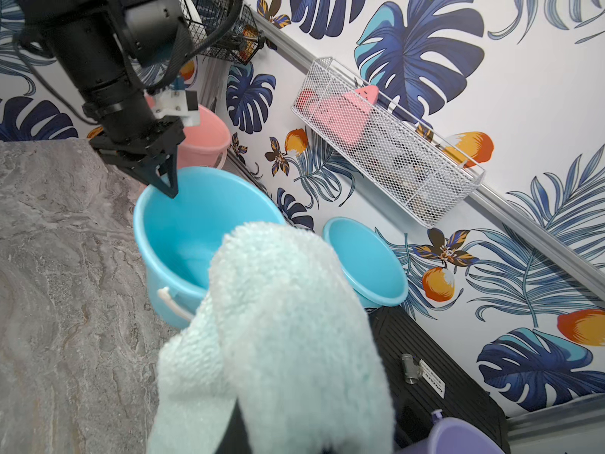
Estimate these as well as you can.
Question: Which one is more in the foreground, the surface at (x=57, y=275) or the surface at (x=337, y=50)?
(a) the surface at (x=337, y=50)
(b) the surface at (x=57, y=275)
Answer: b

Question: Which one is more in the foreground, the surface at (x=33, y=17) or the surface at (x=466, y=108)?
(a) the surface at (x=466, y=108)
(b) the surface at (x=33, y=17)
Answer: b

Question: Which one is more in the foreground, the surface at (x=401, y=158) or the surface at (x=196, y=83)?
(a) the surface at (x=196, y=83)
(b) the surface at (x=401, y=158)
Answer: b

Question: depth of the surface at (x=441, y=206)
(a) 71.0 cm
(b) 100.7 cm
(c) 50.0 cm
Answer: c

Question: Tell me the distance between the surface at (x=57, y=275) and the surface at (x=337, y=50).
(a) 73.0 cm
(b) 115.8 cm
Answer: a

